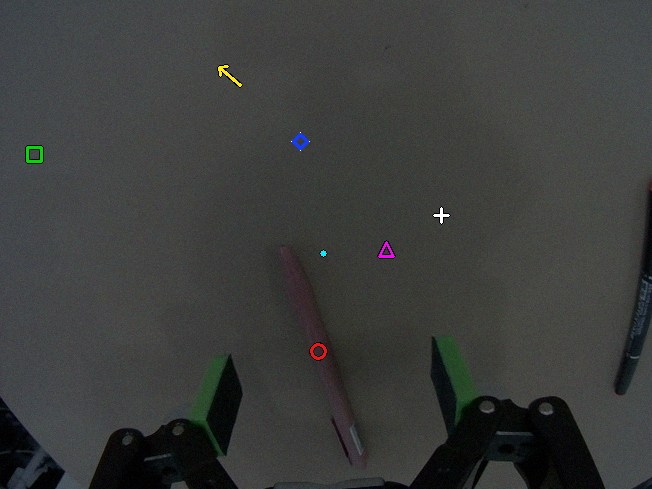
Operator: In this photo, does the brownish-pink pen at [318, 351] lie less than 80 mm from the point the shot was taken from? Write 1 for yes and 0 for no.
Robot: 0
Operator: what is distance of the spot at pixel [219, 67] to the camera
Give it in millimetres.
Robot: About 117 mm
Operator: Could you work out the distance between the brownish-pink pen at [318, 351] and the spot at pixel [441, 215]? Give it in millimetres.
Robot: About 78 mm
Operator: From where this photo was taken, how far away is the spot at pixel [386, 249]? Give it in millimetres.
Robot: About 142 mm
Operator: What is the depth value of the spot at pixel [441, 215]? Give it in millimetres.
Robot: About 135 mm
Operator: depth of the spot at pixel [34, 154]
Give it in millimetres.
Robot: About 131 mm
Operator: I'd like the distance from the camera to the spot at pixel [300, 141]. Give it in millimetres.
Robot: About 127 mm
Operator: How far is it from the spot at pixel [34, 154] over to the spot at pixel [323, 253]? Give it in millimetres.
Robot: About 146 mm
